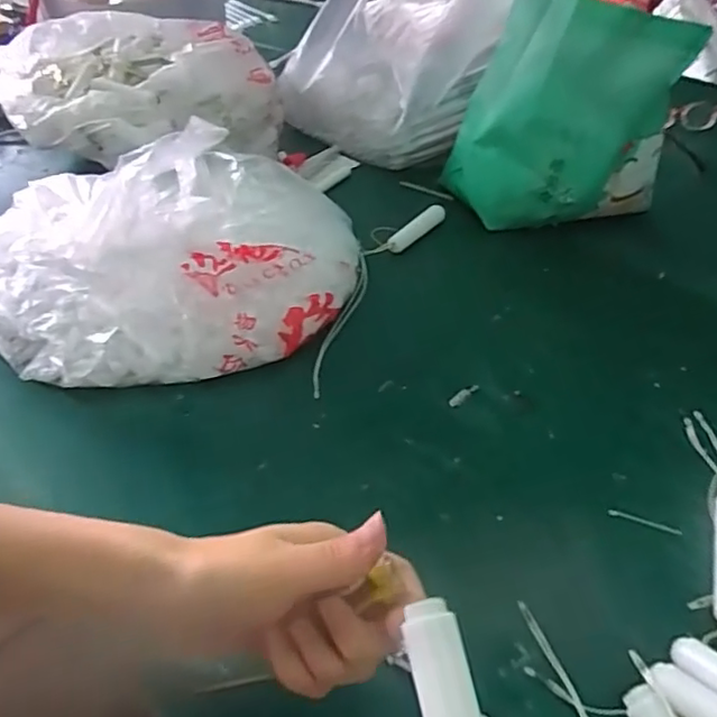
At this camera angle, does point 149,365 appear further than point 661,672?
Yes

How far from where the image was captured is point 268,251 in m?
0.548

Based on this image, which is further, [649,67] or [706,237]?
[706,237]

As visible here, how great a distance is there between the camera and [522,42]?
64.8cm

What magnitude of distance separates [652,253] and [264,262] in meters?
0.423

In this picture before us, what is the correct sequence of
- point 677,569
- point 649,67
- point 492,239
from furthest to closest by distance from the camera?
1. point 492,239
2. point 649,67
3. point 677,569

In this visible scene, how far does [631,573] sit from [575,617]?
0.052 m

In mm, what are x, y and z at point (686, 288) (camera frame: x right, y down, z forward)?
(324, -75, 660)

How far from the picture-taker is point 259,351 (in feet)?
1.721

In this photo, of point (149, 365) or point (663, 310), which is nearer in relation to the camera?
point (149, 365)

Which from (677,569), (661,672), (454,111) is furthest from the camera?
(454,111)

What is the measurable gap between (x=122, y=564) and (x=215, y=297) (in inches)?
10.46

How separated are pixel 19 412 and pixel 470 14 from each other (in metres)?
0.627

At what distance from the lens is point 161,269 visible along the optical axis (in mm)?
533

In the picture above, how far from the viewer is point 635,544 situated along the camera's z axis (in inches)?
17.82

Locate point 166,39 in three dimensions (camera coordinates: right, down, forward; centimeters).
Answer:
(-24.1, -40.1, 74.3)

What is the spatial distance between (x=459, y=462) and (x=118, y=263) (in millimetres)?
319

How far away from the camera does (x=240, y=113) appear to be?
2.295 ft

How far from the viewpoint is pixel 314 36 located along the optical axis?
0.807 m

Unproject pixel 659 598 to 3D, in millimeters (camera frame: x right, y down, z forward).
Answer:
(178, 138, 425)

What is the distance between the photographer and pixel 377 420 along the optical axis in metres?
0.511

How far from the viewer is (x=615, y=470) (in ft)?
1.622

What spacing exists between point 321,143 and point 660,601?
649mm
